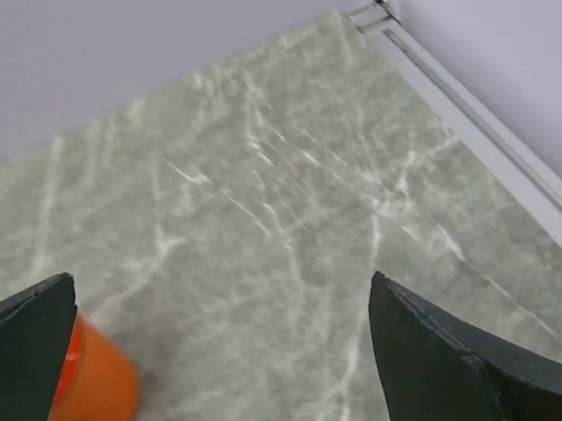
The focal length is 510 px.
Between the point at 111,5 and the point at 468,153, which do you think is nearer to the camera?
the point at 468,153

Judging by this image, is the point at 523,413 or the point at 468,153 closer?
the point at 523,413

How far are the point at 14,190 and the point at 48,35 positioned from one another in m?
0.16

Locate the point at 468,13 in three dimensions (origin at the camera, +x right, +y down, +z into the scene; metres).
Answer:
(0.160, -0.169, 0.457)

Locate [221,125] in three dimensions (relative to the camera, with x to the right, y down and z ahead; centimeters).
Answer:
(-5.8, -8.1, 48.8)

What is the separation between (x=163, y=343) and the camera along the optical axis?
0.37 meters

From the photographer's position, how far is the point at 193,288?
39.0 cm

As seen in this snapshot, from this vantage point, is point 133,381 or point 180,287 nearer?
point 133,381

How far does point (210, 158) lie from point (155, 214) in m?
0.07

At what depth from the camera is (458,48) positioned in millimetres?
496

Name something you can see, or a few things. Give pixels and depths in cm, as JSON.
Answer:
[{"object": "orange cup", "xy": [89, 391], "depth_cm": 28.4}]

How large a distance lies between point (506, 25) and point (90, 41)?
36.0cm

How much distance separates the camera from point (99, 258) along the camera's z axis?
0.42 m

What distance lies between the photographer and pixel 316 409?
1.056 ft

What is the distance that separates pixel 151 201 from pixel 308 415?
23.0 centimetres

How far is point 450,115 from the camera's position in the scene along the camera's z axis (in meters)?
0.44

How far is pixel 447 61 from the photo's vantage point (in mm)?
510

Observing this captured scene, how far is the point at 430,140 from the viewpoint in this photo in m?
0.43
